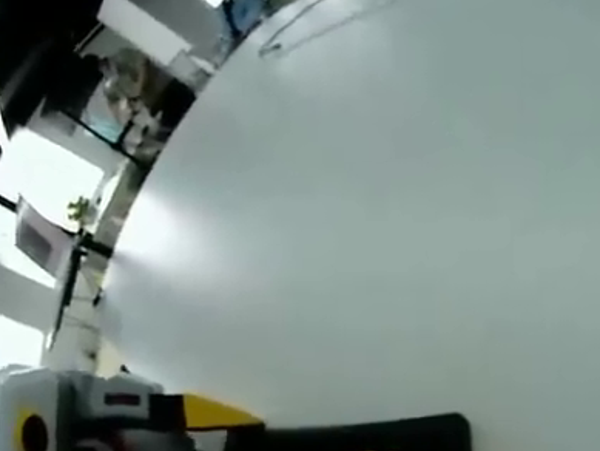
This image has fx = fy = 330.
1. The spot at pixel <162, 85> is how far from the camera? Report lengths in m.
Approx. 2.412 m
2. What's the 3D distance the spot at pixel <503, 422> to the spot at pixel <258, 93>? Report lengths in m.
Approx. 0.522 m
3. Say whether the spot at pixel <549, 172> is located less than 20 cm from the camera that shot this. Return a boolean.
True
